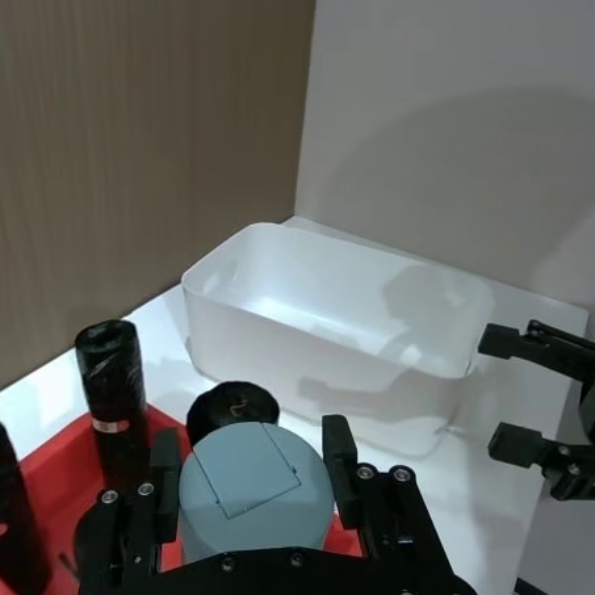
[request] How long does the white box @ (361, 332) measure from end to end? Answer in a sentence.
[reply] It's about 13.3 inches long.
